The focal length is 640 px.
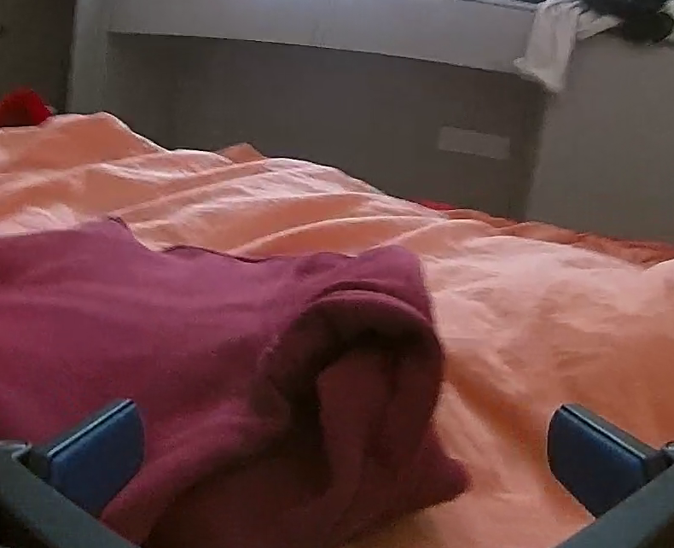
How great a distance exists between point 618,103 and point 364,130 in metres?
0.961

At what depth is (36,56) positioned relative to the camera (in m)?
2.188

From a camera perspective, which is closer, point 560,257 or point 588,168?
point 560,257

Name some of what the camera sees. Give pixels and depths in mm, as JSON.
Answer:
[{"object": "garment", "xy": [187, 347], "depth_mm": 177}]

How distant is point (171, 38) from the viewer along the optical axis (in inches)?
86.20

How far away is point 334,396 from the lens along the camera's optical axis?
166 millimetres

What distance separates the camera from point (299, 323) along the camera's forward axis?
18.1 centimetres

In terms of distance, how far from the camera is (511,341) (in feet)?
1.140

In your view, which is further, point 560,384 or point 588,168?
point 588,168

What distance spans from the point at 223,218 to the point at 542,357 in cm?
30.9

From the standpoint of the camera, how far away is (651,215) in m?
1.644

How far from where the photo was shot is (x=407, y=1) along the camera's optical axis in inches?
64.62

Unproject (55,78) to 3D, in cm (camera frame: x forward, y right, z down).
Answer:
(234.5, -116.8, -80.2)

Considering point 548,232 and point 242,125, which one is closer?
point 548,232

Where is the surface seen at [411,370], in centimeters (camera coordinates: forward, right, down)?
(17.1, 2.0, 2.6)

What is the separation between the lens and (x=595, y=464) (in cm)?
10.9

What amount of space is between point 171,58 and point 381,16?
3.034 feet

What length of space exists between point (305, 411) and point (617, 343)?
0.730 feet
